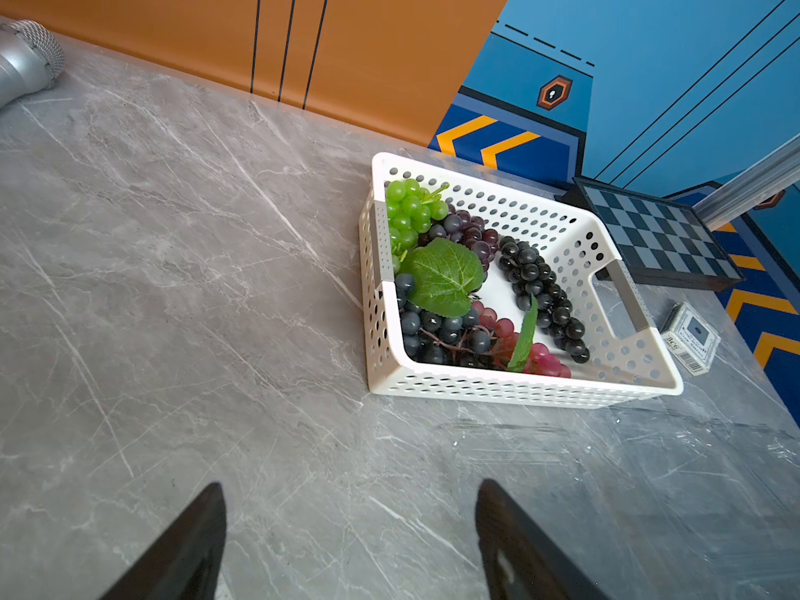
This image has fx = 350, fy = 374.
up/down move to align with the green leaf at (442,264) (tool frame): down 23 mm
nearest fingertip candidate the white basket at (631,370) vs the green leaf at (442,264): green leaf
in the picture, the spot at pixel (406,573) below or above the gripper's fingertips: below
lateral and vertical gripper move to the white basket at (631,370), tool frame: right 282 mm / down 127 mm
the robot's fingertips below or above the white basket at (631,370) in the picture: below
